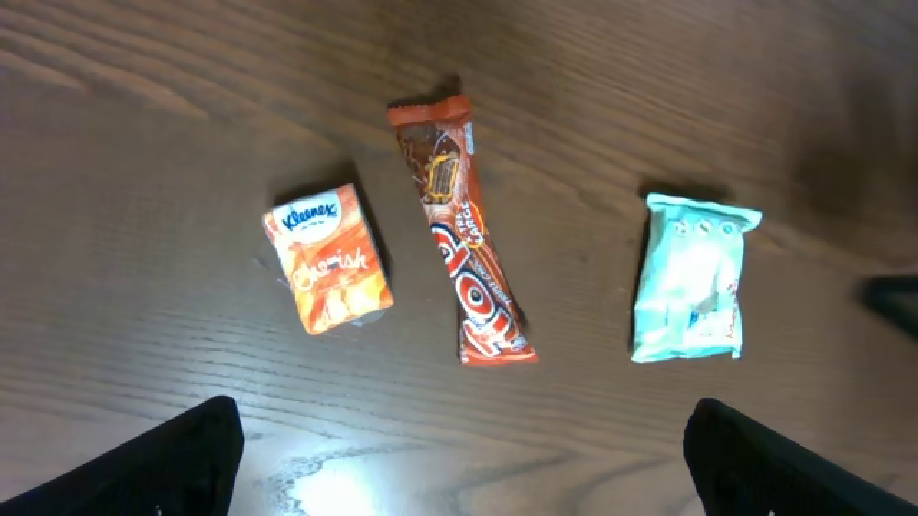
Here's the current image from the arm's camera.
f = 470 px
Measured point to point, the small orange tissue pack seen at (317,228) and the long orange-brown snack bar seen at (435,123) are 9 centimetres apart.
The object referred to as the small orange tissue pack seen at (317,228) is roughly 7 centimetres long.
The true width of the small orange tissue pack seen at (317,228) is 5 centimetres.
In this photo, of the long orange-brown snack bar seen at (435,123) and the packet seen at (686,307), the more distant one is the packet.
